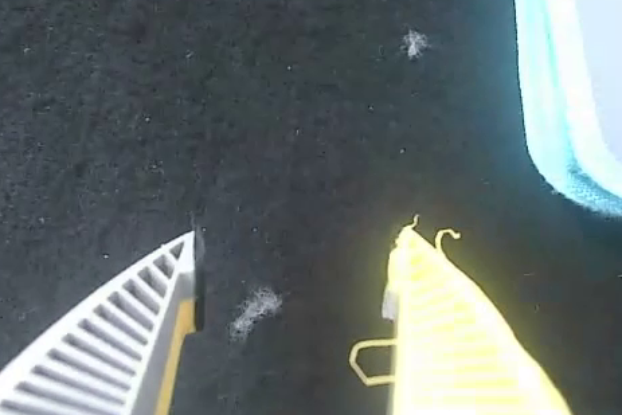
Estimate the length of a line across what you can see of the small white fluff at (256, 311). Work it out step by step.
Actual size ≈ 1.9 cm
Opposite edges: (231, 337), (276, 292)
Size in the image = √((276 - 231)² + (337 - 292)²) = 64 px
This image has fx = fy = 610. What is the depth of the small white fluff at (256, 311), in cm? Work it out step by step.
Distance = focal length · actual size / size in the image = 610 · 1.9 / 64 = 18.1 cm
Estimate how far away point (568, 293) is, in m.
0.199
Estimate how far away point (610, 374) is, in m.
0.190
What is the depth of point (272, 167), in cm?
20.9
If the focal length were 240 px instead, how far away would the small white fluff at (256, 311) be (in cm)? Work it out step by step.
Distance = focal length · actual size / size in the image = 240 · 1.9 / 64 = 7.1 cm
